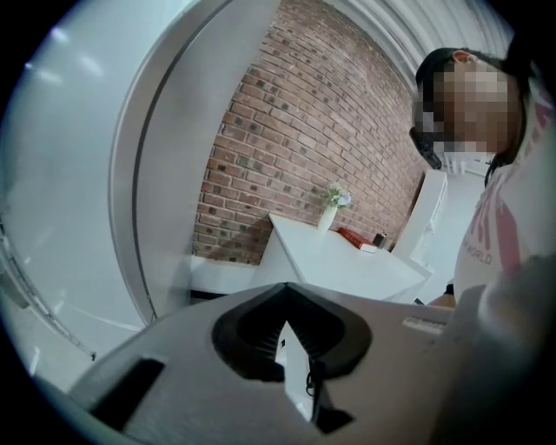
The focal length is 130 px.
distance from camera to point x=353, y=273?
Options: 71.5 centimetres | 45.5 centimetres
45.5 centimetres

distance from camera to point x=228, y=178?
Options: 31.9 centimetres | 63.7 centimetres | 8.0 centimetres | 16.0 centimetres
63.7 centimetres

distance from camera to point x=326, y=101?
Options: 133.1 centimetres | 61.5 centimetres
61.5 centimetres

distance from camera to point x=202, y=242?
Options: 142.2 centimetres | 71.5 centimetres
71.5 centimetres

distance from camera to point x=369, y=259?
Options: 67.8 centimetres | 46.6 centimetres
67.8 centimetres

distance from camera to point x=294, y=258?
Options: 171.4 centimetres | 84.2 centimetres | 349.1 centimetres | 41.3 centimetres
41.3 centimetres

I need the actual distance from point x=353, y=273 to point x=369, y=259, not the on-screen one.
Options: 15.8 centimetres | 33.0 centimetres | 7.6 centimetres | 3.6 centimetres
33.0 centimetres

